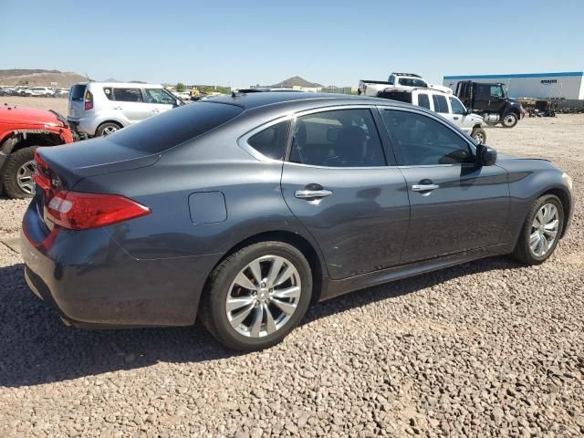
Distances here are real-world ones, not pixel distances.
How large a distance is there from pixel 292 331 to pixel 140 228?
1.36 metres

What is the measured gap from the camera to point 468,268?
454 centimetres

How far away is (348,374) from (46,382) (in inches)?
67.8

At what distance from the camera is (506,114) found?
85.9ft

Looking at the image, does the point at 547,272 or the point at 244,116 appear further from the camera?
the point at 547,272

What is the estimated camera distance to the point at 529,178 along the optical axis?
14.2 ft

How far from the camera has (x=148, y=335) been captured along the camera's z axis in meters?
3.17

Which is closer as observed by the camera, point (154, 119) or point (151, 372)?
point (151, 372)

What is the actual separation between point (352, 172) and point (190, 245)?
1268 millimetres

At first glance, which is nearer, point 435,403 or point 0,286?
point 435,403

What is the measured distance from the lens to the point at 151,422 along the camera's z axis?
2.37 metres

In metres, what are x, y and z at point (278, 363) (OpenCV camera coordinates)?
(-0.08, 0.90, 2.91)

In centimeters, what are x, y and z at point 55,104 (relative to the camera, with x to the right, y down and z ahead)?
(-1733, -838, 3441)

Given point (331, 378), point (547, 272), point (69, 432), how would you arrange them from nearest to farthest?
point (69, 432) → point (331, 378) → point (547, 272)

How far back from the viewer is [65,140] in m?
6.47

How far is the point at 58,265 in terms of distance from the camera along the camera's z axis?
2.44 meters

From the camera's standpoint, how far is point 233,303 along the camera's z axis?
2.83m

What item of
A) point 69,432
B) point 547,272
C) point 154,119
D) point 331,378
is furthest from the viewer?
point 547,272

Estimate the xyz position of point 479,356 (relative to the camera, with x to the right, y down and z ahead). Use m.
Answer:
(1.22, 0.89, 3.05)

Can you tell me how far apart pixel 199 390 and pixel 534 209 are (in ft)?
11.3

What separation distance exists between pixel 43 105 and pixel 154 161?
3439cm

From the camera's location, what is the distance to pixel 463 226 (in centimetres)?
383

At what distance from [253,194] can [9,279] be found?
241cm
